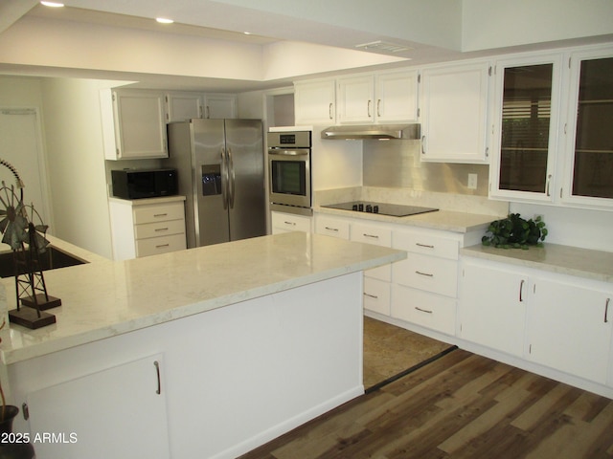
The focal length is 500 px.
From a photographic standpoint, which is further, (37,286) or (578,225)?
(578,225)

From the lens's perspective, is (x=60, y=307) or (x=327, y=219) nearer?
(x=60, y=307)

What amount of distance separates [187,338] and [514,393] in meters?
2.10

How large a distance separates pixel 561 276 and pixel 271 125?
363 centimetres

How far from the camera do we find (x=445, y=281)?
3.74 m

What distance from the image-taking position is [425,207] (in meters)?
4.42

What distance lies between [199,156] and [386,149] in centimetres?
196

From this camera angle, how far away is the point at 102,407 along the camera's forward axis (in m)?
2.00

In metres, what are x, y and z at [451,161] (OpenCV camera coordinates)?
(1.12, -0.53, 3.85)

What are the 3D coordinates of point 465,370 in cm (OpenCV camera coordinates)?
(109, 97, 343)

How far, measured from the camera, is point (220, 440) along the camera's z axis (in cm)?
241

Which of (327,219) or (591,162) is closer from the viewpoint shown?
(591,162)

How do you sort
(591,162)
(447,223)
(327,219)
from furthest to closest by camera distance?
(327,219) → (447,223) → (591,162)

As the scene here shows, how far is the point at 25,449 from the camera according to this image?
63.7 inches

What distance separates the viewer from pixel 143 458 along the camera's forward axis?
2139 millimetres

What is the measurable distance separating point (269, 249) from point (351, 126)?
1.89 m

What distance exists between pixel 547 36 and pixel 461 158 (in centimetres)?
106

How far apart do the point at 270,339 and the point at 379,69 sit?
2.57 m

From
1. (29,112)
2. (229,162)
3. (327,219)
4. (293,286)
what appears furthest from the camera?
(29,112)

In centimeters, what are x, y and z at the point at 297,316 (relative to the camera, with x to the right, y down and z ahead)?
(-5, 46, 266)

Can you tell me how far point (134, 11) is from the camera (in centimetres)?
221

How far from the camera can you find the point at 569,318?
3.08 metres

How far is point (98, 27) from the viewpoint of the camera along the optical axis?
146 inches
